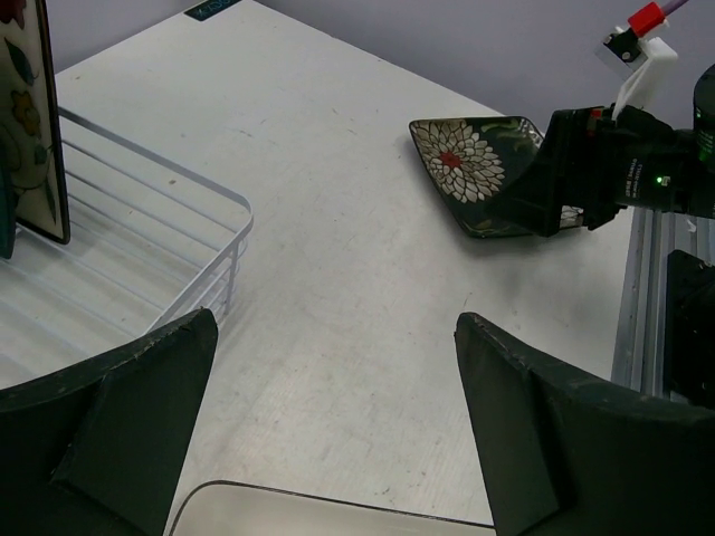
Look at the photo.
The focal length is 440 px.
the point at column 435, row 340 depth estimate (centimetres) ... 41
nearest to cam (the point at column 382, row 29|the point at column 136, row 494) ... point at column 136, row 494
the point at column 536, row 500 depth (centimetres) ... 8
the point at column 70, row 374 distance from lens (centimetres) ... 9
